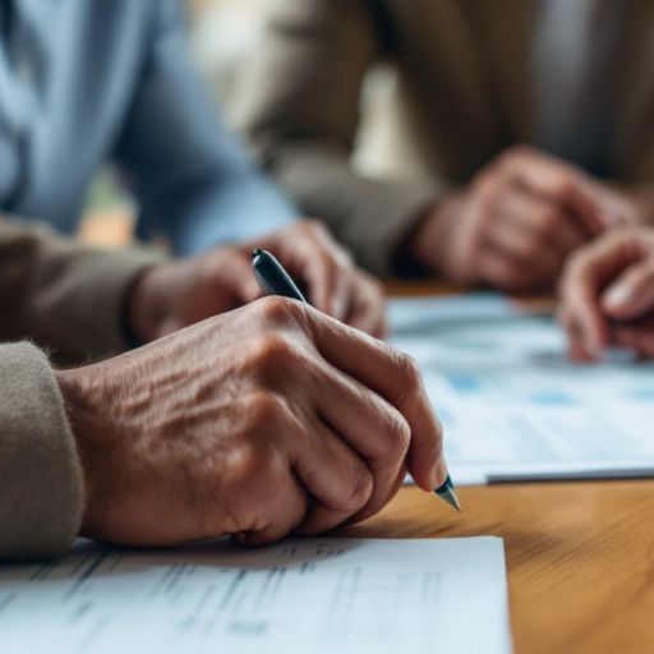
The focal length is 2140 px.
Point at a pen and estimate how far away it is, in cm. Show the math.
Position in the image: (290, 289)
Edge pixels: (253, 253), (460, 511)
Span in pixels = √((460 − 253)² + (511 − 253)²) = 331 px
True span ≈ 12.5 cm
Distance from the camera = focal length × true span / span in pixels = 2140 × 12.5 / 331 = 80.8 cm
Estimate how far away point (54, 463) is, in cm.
72.2
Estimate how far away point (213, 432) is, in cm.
73.6
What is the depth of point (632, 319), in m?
1.135
